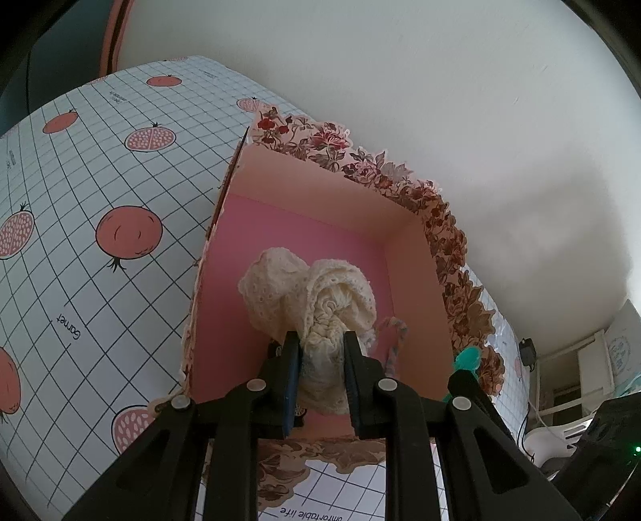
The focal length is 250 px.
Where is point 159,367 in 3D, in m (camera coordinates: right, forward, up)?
(-0.122, 0.150, -0.069)

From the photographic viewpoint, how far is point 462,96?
303 mm

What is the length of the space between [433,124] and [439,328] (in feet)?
1.269

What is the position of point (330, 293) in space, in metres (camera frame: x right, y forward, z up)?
(0.006, 0.120, -0.008)

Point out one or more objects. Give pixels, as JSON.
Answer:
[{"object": "checked tablecloth", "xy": [80, 256]}]

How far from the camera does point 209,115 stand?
0.965 feet

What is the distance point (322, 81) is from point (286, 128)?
13.92 inches

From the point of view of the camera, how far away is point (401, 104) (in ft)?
1.220

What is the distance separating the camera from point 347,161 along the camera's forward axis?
220 millimetres

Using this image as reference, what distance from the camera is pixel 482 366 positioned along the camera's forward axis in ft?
0.570

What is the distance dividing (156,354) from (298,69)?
0.566 meters

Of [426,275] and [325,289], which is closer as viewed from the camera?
[325,289]

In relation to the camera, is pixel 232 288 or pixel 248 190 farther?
pixel 248 190

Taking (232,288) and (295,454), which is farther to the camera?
(232,288)

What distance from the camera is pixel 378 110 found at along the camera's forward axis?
0.399 m

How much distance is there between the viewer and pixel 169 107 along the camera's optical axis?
263 millimetres

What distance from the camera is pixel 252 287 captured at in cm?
12.4

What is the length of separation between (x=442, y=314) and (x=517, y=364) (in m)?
0.481
